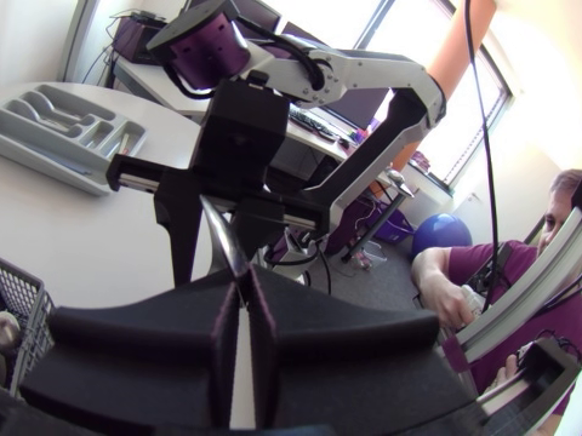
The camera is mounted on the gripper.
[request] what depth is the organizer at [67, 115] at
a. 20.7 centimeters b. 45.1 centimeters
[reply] b
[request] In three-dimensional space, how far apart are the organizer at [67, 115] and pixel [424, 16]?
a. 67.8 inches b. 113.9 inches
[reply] b
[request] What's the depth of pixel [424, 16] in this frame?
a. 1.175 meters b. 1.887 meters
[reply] b
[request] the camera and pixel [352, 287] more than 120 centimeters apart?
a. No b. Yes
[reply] b
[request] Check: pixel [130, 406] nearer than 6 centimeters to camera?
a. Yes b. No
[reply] a
